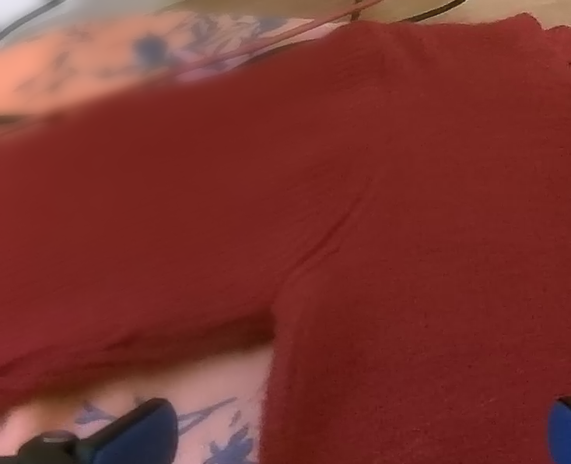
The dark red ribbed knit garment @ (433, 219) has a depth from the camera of 229 mm.
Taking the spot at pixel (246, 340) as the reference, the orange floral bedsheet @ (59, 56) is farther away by 99 mm.
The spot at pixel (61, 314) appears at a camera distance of 198 mm.
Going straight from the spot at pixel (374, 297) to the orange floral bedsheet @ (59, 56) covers 226 mm.
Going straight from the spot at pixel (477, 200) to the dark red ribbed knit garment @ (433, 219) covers 24 mm.
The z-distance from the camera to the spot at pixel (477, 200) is 236 mm.
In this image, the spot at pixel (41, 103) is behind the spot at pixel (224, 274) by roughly 72 mm.
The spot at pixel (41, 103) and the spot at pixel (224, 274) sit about 154 mm from each other.
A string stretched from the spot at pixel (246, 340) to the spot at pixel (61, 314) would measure 68 mm.
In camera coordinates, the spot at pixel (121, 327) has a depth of 196 mm.
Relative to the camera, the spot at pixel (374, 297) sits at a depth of 205 mm.
